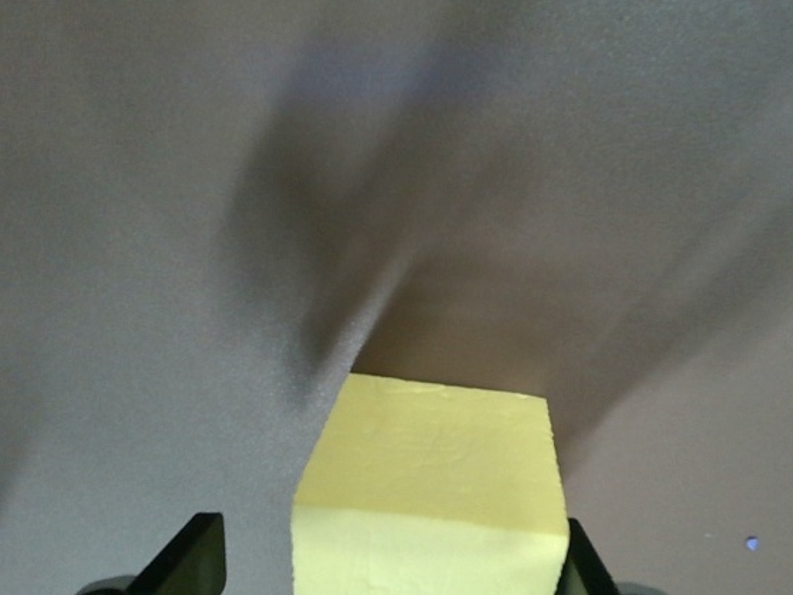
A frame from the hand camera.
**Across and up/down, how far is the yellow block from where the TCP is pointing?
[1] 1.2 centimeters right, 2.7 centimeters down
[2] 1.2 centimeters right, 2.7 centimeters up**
[2]

